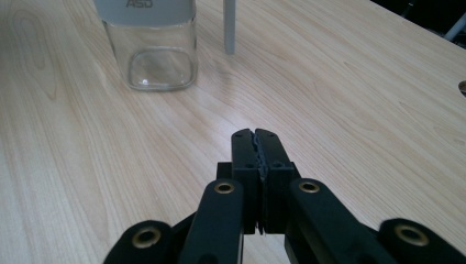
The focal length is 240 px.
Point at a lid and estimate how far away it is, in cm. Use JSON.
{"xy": [130, 13], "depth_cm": 16.6}
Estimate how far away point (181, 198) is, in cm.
17.2
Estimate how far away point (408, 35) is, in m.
0.342
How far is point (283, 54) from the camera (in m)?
0.288
